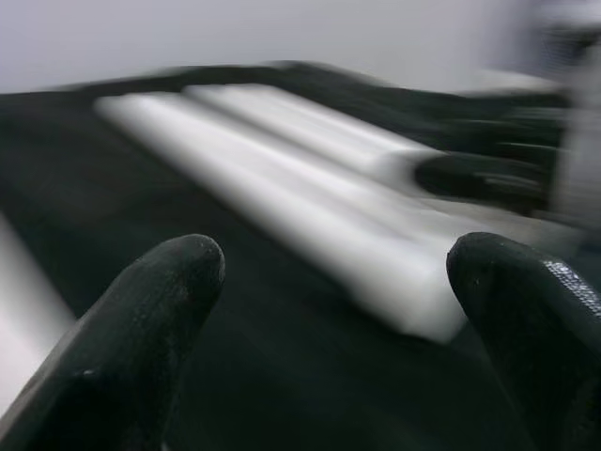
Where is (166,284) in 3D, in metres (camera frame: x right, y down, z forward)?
(-0.025, 0.011, 0.069)

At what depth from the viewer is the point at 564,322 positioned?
61 mm

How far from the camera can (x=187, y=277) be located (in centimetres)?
7.7

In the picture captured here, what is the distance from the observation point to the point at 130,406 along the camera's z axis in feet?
0.19

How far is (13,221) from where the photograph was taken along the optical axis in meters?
0.27

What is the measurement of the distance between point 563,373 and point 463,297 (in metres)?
0.03

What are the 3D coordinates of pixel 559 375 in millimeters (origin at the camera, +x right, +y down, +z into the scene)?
(42, 26, 64)

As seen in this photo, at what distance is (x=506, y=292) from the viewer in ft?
0.25

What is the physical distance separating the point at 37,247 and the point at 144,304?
23.6cm

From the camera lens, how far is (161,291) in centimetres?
6.7

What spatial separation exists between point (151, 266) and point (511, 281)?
2.73 inches

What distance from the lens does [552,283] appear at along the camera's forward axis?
6.7 cm

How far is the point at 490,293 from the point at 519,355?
14mm

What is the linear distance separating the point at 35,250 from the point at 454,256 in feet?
0.84

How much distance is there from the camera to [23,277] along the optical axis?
8.90 inches

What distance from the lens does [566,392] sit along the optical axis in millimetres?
62

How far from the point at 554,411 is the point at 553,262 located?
2.7 cm

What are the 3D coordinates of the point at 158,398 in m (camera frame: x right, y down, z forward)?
(-0.025, 0.030, 0.063)
